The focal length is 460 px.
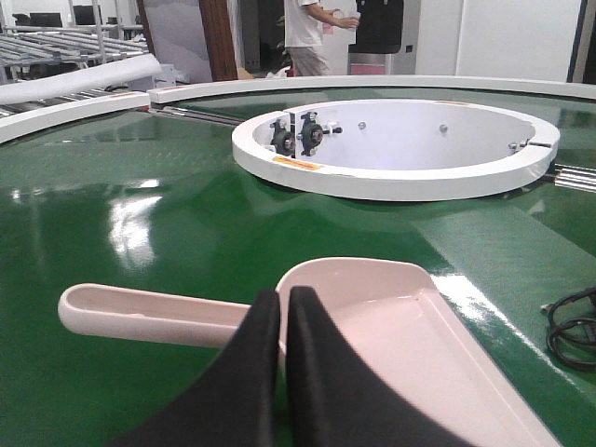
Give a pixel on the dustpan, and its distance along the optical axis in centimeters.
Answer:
(410,336), 36.4 centimeters

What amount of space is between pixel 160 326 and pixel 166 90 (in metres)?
1.25

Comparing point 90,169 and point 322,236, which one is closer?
point 322,236

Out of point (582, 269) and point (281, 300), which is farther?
point (582, 269)

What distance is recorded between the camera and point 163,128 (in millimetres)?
1092

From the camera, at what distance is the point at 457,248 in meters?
0.51

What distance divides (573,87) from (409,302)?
128.7 cm

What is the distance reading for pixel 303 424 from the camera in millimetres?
78

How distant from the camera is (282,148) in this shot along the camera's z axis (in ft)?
3.28

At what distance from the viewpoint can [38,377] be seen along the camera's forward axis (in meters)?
0.34

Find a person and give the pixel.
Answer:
(312,32)

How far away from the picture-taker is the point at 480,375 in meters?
0.33

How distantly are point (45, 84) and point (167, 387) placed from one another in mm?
1563

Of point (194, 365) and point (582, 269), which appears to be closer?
point (194, 365)

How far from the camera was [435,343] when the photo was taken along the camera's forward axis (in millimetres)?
357

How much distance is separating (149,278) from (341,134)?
2.562 feet

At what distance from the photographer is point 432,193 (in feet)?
2.03

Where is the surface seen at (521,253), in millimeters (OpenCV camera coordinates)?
(254, 55, 495)

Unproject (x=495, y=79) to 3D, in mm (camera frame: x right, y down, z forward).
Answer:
(701, -408, 1536)
